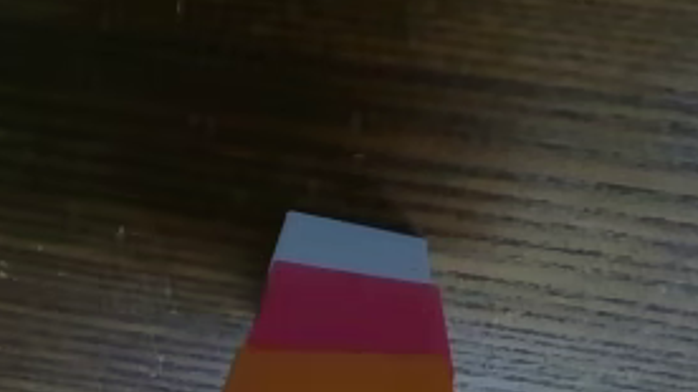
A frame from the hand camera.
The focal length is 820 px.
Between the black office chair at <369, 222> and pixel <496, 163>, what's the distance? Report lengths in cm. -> No black office chair visible
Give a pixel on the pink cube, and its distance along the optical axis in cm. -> <347, 309>, 11.3 cm
